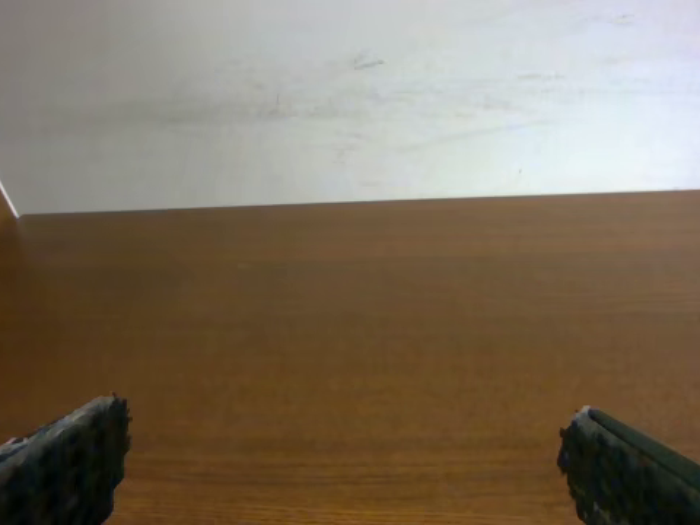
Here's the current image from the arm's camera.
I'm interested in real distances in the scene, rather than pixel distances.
Input: Distance, point (x=193, y=260) to point (x=270, y=375)? Reply in plain English.
Output: Approximately 8.6 in.
Input: Distance, point (x=29, y=395) to point (x=551, y=193)? Reply in plain English.
Output: Approximately 23.1 in.
Input: Distance, point (x=133, y=306) to point (x=123, y=188)? Reply in plain English.
Output: Approximately 10.5 in.
Input: depth of point (x=123, y=188)
Reply in plain English.
Output: Depth: 25.6 in.
Input: Please tell me whether point (x=29, y=395) or point (x=347, y=129) is farther from the camera. Reply in plain English.
Output: Point (x=347, y=129) is the more distant one.
Input: what depth is point (x=551, y=193) at
Reply in plain English.
Output: I'd say 23.6 in.
